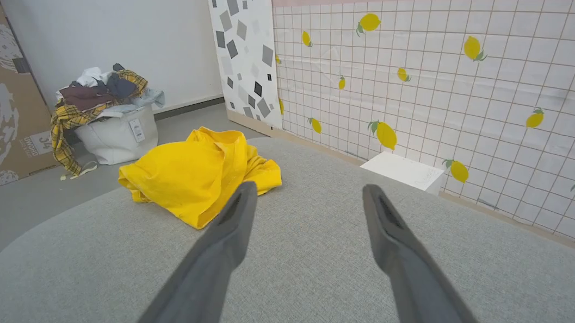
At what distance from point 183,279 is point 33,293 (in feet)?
1.125

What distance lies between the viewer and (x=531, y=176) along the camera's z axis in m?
0.657

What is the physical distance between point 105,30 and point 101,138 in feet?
2.309

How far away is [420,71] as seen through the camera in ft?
2.562

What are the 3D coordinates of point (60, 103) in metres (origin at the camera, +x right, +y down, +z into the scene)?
(-1.020, -0.259, 1.219)

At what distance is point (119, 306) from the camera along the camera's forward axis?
0.257 metres

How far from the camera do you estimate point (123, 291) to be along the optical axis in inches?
10.63

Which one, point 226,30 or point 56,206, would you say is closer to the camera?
point 56,206

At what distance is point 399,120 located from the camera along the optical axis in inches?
35.05

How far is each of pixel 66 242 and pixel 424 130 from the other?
35.22 inches

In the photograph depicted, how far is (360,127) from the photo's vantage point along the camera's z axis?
1.020 m

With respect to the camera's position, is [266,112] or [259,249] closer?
[259,249]

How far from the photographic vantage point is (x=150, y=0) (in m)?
1.645

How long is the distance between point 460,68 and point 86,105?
1.447 meters

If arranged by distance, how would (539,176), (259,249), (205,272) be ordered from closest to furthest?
1. (205,272)
2. (259,249)
3. (539,176)

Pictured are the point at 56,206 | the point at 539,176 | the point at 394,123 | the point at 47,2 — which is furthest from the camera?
the point at 47,2

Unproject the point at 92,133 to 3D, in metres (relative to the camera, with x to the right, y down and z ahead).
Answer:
(-0.925, -0.134, 1.297)

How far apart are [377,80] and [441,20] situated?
0.252 m

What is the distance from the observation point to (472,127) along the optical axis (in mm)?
727

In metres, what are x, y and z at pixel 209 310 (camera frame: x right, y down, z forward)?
(-0.020, 0.039, 0.069)

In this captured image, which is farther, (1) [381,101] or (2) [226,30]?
(2) [226,30]

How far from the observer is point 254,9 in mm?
1210

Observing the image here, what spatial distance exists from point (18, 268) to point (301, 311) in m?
0.350
